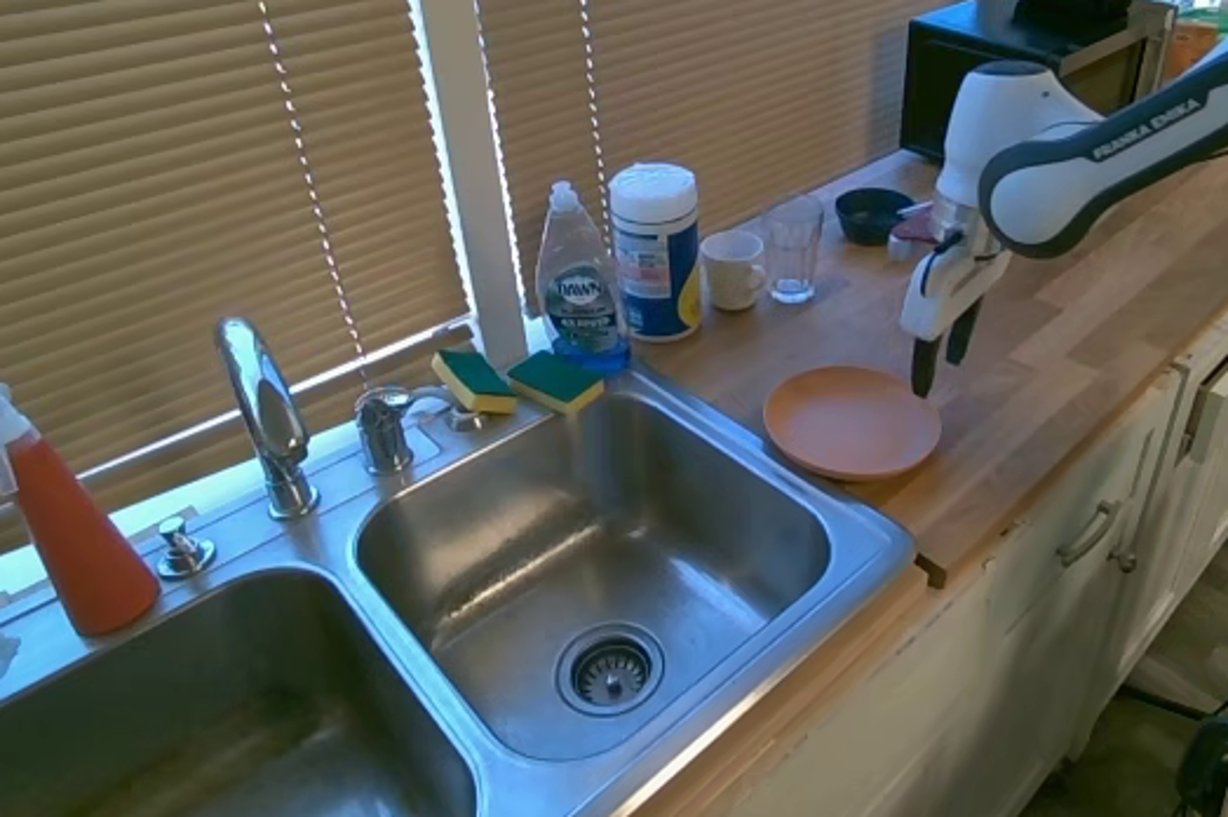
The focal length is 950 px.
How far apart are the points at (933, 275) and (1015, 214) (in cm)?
13.5
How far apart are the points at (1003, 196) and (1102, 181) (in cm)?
7.8
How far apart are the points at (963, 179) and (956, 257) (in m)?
0.076
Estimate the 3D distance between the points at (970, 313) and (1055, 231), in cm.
27.8
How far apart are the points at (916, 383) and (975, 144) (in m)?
0.272
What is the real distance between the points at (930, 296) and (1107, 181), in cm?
21.3
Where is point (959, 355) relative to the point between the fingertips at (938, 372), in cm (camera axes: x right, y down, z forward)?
2.9, -1.6, 2.3
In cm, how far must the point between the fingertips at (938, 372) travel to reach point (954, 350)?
4.1
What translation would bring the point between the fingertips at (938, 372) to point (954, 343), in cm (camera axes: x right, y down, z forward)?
2.3, -3.0, 2.1
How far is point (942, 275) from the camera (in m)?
0.898
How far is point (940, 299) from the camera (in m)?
0.905
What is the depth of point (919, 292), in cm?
91.1
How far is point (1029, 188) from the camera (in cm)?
77.3
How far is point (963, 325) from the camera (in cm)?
105.3
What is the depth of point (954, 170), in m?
0.910
